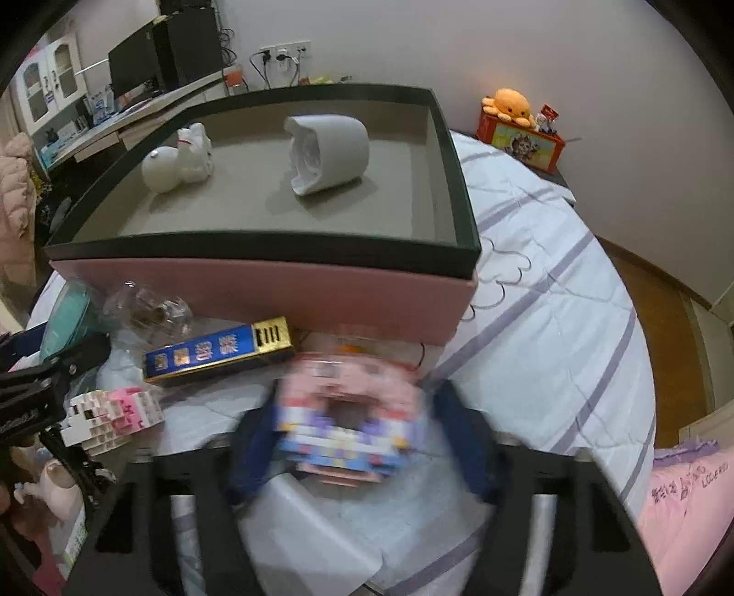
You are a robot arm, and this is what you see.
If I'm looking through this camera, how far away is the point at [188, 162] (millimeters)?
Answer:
181 millimeters
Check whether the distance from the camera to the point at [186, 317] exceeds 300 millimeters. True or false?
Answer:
False
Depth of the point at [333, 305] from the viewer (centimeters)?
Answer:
11.2 centimeters
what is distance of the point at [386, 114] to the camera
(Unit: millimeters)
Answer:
229 millimeters
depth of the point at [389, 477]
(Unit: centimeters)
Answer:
9.8 centimeters
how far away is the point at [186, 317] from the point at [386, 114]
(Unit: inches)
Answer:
9.9 inches
